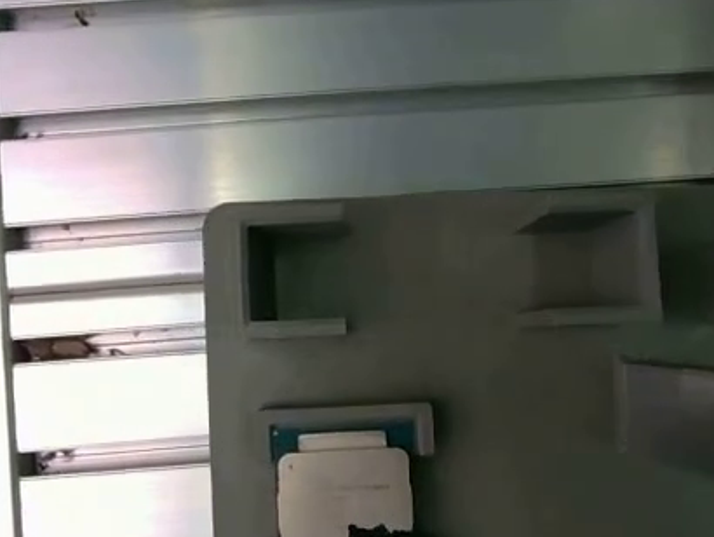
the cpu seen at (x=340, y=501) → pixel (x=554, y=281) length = 105 mm
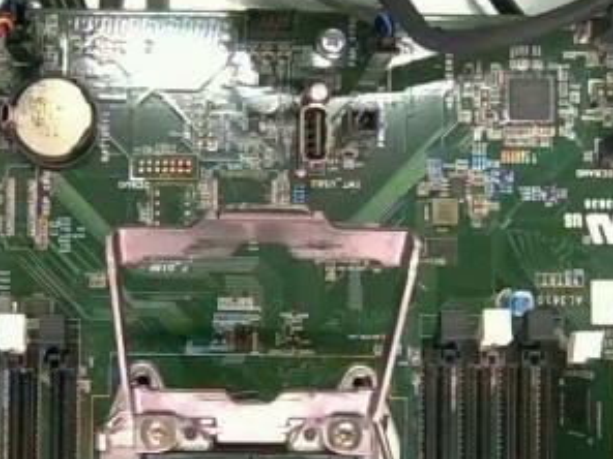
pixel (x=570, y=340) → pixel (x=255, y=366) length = 77 mm
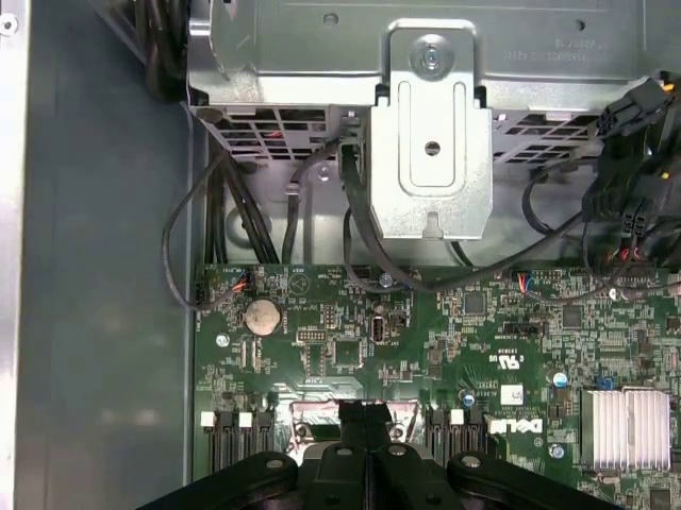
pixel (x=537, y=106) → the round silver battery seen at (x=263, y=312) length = 170 mm
